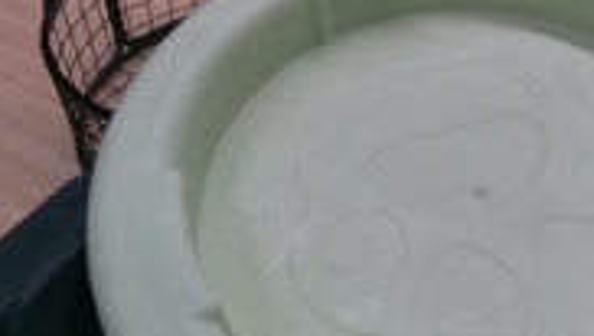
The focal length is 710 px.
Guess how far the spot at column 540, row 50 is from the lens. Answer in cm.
8.6 cm
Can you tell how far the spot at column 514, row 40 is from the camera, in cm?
8.7 cm
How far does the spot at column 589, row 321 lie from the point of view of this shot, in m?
0.065 m
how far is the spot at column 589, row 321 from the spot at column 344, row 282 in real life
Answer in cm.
2.4 cm
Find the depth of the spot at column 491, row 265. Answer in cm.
7.0 cm
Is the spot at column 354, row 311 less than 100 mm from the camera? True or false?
true
